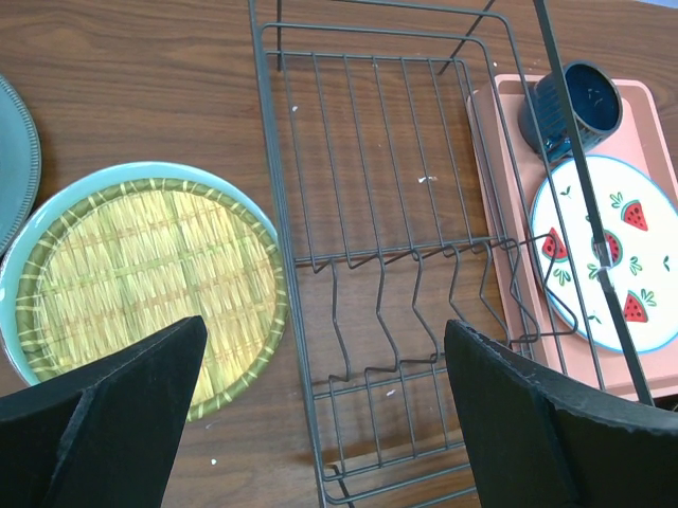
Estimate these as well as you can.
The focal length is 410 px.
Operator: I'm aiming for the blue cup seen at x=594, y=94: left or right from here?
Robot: right
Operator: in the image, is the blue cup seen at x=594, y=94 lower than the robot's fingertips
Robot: no
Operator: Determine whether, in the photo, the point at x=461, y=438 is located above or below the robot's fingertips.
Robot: below
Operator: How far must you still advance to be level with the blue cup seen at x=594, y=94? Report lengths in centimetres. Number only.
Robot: 31.3
